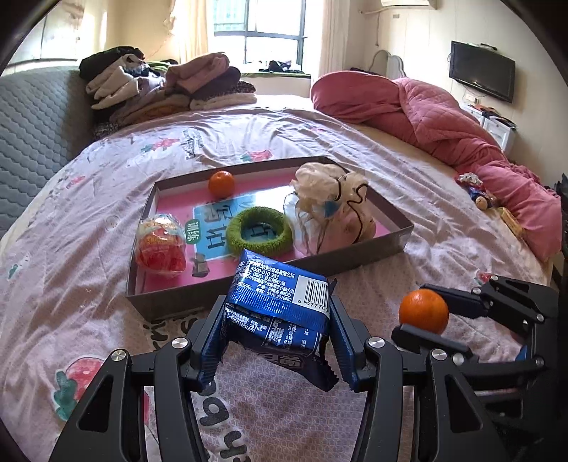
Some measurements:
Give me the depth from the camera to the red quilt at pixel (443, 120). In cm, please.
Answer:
48.8 cm
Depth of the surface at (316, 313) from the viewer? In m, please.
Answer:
0.099 m
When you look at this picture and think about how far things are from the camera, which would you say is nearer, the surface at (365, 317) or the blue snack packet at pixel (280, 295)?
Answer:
the blue snack packet at pixel (280, 295)
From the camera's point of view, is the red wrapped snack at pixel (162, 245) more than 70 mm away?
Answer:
yes
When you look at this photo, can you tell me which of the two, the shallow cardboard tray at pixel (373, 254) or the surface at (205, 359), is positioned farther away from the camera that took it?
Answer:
the shallow cardboard tray at pixel (373, 254)
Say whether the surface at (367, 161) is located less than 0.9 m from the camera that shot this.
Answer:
yes
